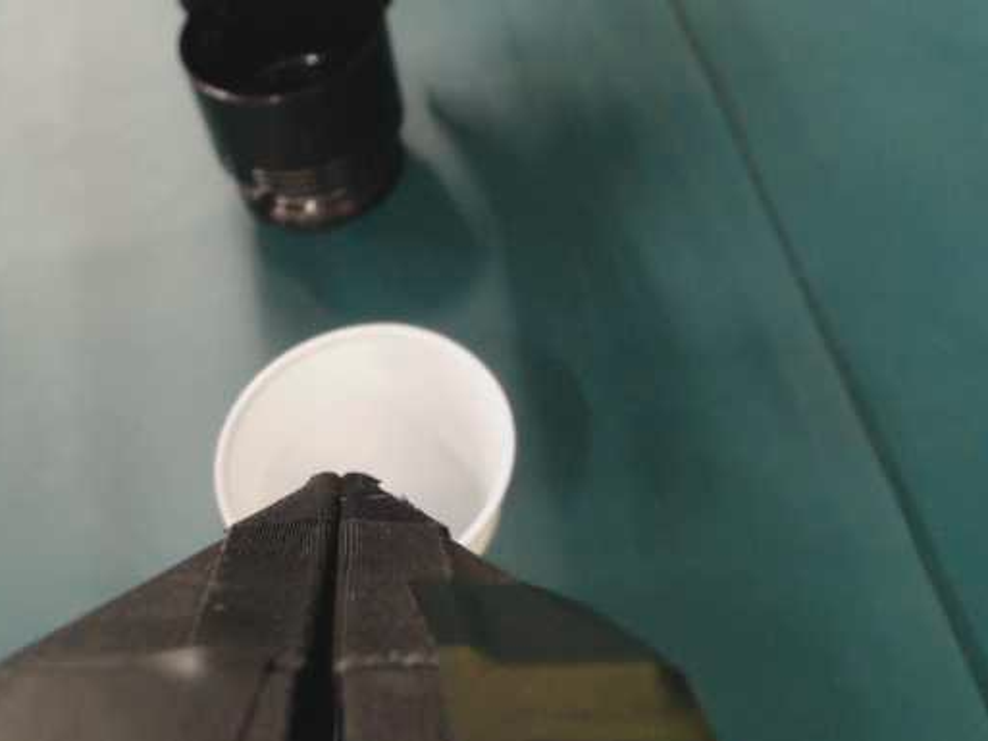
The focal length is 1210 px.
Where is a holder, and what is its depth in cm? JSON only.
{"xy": [295, 106], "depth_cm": 38.1}
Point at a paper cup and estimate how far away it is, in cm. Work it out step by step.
Position in the image: (397, 412)
Opposite edges: (228, 415), (515, 446)
Apparent span = √((515 − 228)² + (446 − 415)²) = 289 px
Physical span ≈ 7.8 cm
Depth = focal length × physical span / apparent span = 1210 × 7.8 / 289 = 32.7 cm
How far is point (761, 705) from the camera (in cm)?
33.2
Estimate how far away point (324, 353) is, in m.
0.33
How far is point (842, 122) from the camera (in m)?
0.43
